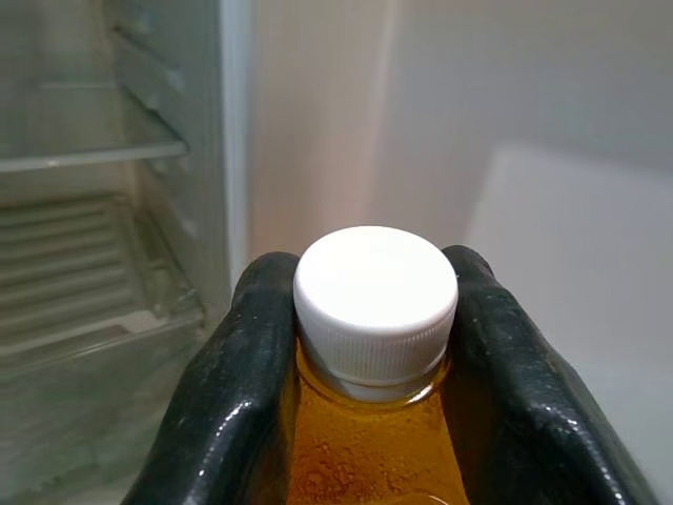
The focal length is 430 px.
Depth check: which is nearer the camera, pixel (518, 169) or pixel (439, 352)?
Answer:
Pixel (439, 352)
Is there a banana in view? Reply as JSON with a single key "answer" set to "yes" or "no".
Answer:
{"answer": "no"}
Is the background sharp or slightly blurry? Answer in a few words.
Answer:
Slightly blurry
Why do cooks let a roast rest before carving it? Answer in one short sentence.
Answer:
Resting helps the meat keep its juices when it is cut.
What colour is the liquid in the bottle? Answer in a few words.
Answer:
Amber orange
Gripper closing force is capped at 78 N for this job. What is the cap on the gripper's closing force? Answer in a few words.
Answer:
78 N
